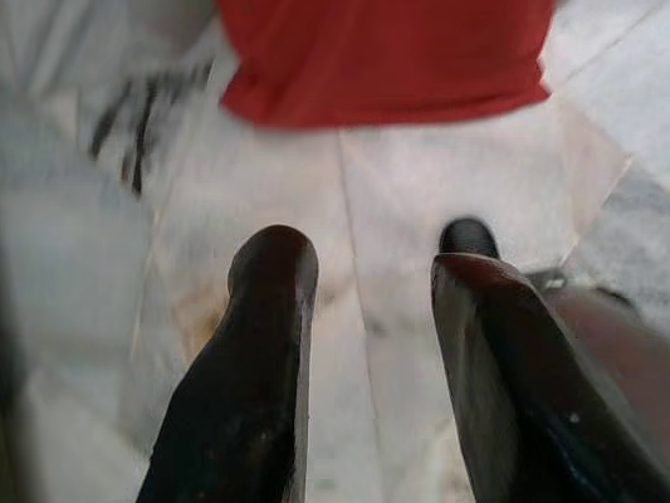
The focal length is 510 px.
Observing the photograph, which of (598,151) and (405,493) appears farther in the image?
(405,493)

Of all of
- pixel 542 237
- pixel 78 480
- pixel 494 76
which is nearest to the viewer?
pixel 494 76

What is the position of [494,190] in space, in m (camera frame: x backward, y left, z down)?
(-0.608, -0.192, -0.073)

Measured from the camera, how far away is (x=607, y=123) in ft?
1.916

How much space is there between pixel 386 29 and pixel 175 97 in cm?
33.9

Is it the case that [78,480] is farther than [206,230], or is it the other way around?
[78,480]

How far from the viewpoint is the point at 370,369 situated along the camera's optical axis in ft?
2.136

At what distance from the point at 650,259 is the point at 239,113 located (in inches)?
20.47

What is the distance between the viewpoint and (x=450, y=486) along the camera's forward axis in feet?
2.158

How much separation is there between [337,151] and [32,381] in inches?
22.41

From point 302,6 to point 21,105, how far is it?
1.644ft

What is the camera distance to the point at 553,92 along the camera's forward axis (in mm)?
589

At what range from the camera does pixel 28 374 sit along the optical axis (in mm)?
759

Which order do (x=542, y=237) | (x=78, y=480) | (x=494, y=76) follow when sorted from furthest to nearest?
(x=78, y=480)
(x=542, y=237)
(x=494, y=76)

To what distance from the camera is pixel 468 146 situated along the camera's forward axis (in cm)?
60.6

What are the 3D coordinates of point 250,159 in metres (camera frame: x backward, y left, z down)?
(-0.645, 0.107, -0.118)

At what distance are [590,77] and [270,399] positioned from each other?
643 mm

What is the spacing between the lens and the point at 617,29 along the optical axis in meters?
0.573

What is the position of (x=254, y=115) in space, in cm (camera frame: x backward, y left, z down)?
(-59.6, 9.5, -16.1)

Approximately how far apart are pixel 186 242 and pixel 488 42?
43.5 centimetres

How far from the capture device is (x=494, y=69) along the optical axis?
1.709 feet

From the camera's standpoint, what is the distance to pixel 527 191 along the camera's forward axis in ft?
1.980

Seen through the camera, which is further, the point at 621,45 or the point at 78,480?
the point at 78,480
